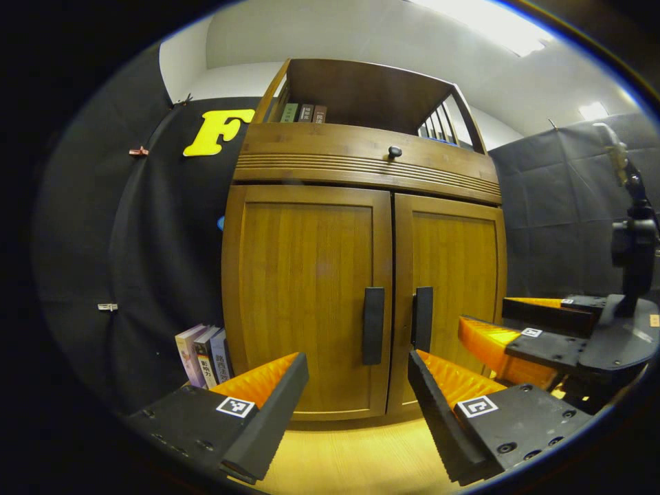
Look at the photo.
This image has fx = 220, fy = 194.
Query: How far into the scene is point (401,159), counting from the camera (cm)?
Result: 38cm.
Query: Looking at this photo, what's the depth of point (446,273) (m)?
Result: 0.36m from the camera.
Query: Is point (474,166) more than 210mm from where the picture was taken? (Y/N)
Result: Y.
